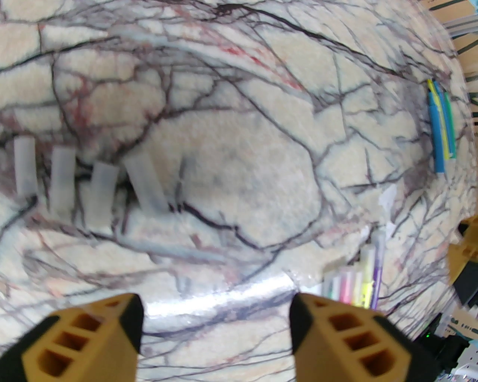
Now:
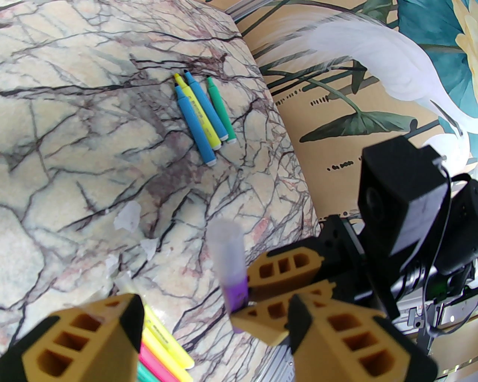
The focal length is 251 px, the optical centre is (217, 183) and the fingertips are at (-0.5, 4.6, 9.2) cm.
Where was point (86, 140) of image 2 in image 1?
[376, 113]
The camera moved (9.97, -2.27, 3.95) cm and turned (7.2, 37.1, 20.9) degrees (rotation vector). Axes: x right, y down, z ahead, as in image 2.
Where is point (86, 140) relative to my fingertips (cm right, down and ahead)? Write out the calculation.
Same point in image 1: (376, 113)
Lens distortion: too large to triangulate
Depth ≈ 20.7 cm
Right of the camera ≈ -12.2 cm
Down from the camera ≈ -4.0 cm
Offset = (right, down, depth) - fingertips = (-12.2, -4.0, 20.7) - (-0.5, 4.6, 9.2) = (-11.7, -8.6, 11.5) cm
Is that point where the fingertips would close? no
